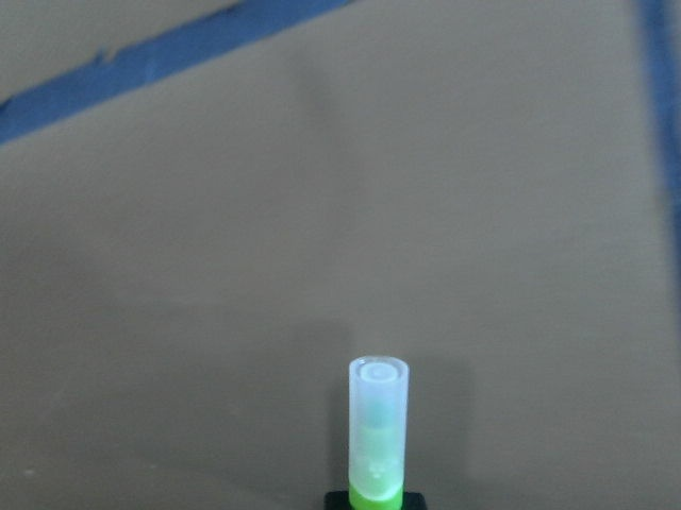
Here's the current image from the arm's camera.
the depth at the spot at <611, 479> in cm? Roughly is fine.
Answer: 17 cm
Work out how far the spot at <496, 300> is from the spot at <363, 152>. Use cm. Roughly is fine.
Answer: 6 cm
The spot at <362, 140> and the spot at <536, 135>: distance in cm? Roughly is fine.
Answer: 5 cm
What's the camera's distance to the spot at <536, 135> in cm? Roughly is fine.
Answer: 14 cm
i need the depth for the spot at <139, 418>
Use cm. Roughly is fine.
Answer: 16 cm
Tell me the distance from the viewpoint to the spot at <409, 477>. Use cm. Roughly is fine.
Answer: 17 cm
